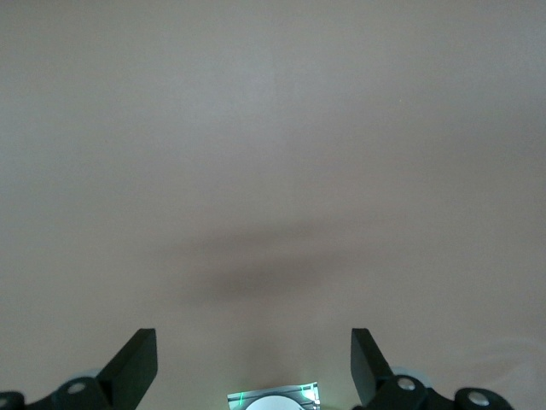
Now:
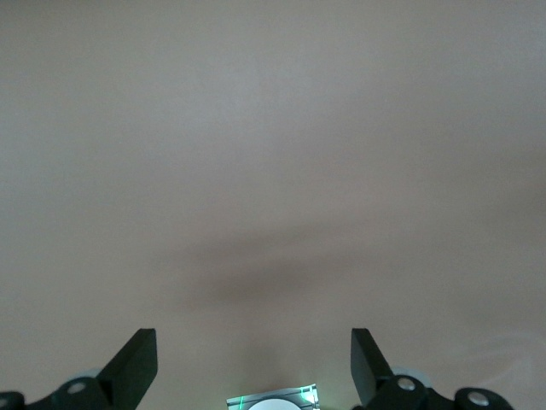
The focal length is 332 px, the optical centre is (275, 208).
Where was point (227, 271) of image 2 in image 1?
[231, 266]
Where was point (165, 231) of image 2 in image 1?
[170, 224]
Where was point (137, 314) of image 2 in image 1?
[139, 308]
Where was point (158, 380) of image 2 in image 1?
[158, 379]
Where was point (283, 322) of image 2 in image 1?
[287, 319]
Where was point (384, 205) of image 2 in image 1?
[392, 204]
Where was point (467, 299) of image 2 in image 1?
[472, 300]
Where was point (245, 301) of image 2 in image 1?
[248, 297]
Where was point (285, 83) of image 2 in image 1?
[296, 77]
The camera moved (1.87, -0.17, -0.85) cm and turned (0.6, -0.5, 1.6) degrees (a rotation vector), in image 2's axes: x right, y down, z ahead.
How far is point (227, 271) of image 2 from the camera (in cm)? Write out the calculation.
Match in image 1: (231, 266)
Lens distortion: small
With the camera's turn undone = (231, 266) rotated by (-0.6, 0.5, -1.6) degrees = (236, 271)
Disparity in x = 236 - 227 = 9 px, too small to triangulate
Depth by eye ~ 64.8 cm
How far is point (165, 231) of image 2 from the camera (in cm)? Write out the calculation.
Match in image 1: (170, 224)
Lens distortion: small
With the camera's turn undone = (170, 224) rotated by (-0.6, 0.5, -1.6) degrees = (174, 230)
Disparity in x = 174 - 165 = 9 px, too small to triangulate
Depth by eye ~ 62.9 cm
